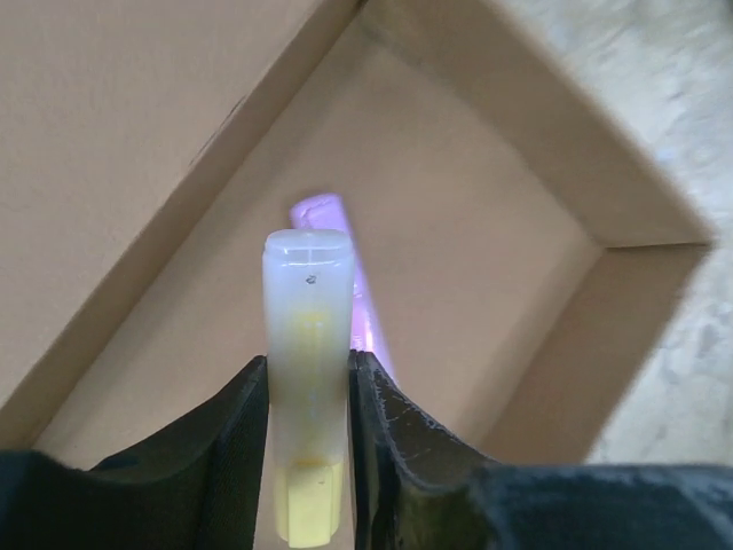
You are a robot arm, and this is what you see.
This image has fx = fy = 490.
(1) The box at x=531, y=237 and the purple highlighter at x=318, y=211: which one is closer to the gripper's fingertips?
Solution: purple highlighter
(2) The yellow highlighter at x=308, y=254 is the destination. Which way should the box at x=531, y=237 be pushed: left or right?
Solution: left
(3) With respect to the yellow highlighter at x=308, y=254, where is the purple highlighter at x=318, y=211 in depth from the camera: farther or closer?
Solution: farther
